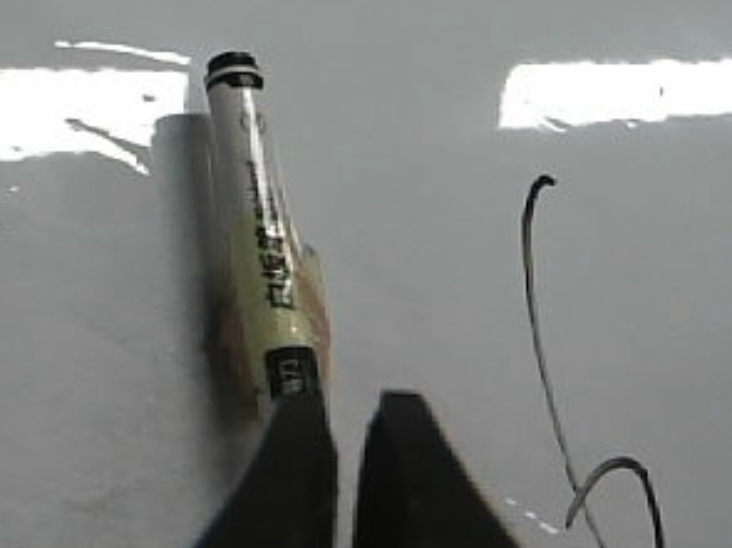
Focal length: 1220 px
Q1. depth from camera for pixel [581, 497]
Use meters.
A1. approximately 0.335 m

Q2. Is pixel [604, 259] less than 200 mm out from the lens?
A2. nope

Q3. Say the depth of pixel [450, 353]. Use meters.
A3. approximately 0.331 m

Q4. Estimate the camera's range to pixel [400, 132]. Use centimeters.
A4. approximately 35.5 cm

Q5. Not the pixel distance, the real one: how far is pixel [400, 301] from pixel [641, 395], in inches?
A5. approximately 3.3 in

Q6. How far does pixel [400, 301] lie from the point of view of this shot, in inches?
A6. approximately 13.0 in

